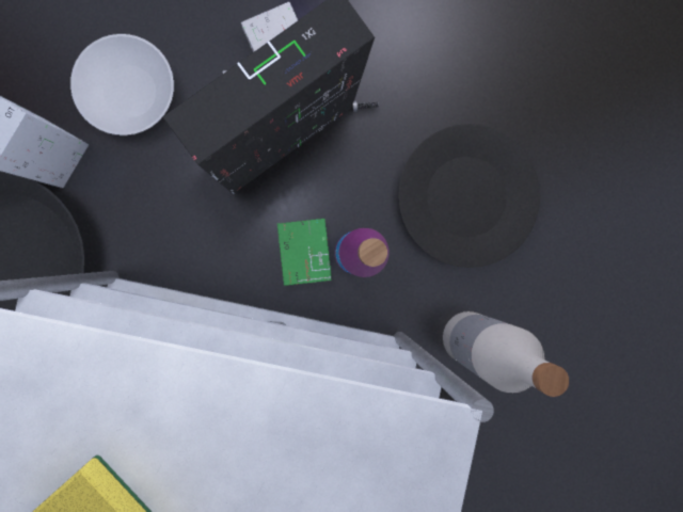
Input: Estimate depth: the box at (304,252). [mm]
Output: 837
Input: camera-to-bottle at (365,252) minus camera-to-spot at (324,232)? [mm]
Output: -202
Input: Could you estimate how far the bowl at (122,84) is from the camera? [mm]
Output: 843
